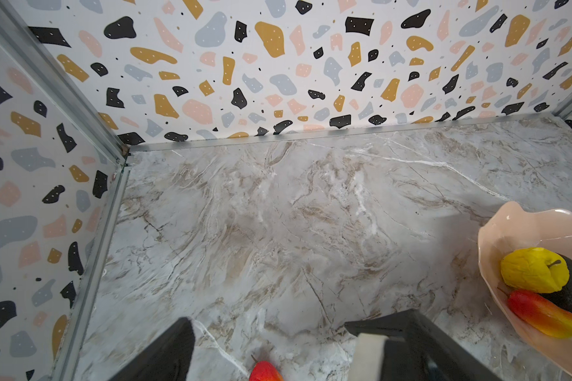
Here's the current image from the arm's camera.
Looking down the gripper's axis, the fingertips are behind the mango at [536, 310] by 0.15 m.
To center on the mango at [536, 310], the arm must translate right.
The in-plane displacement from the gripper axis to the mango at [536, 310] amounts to 0.34 m right and 0.18 m down.
